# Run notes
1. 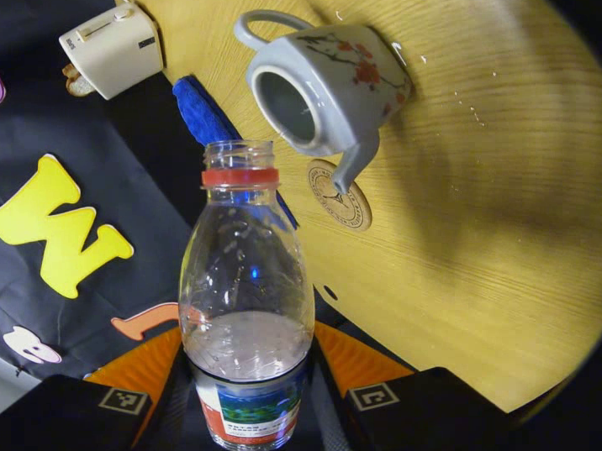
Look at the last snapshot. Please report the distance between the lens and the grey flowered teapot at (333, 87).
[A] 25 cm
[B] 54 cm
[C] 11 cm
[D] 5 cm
C
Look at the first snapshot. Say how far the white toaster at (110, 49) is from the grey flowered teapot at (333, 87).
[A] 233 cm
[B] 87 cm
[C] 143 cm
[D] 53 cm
D
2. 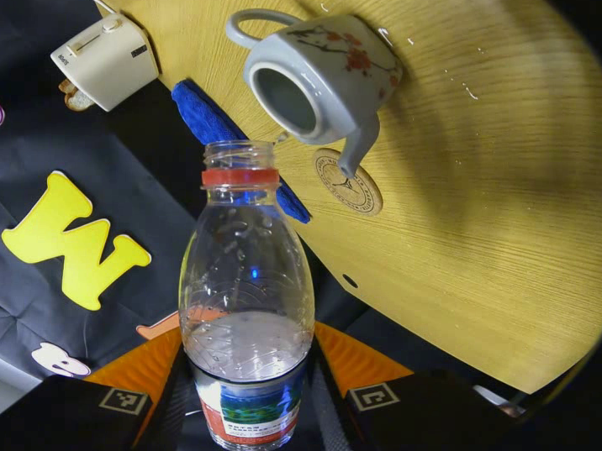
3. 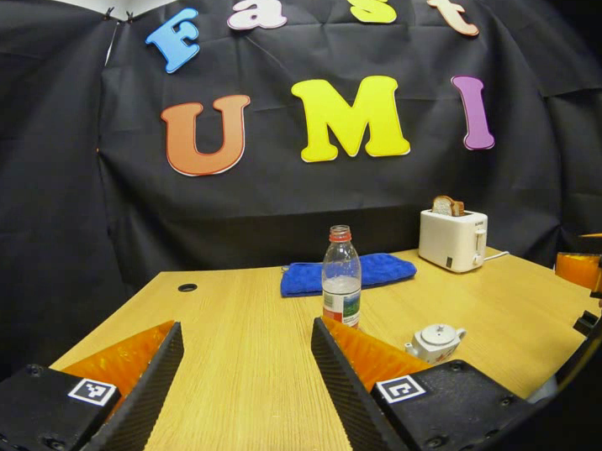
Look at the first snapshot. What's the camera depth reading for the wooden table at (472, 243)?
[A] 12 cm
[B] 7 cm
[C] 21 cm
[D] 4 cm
C
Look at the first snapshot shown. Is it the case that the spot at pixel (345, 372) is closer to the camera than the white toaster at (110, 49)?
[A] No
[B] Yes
B
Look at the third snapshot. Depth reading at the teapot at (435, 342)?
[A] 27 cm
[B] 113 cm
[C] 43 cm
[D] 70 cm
A
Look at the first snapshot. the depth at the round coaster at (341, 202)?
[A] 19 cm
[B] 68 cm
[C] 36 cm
C
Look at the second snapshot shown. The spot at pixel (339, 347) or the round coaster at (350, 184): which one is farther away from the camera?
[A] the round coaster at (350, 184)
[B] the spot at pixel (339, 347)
A
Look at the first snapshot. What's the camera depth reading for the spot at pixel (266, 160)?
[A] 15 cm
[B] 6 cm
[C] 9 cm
C
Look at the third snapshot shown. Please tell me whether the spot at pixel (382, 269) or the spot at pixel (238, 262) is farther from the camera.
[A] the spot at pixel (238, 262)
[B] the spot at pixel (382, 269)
A
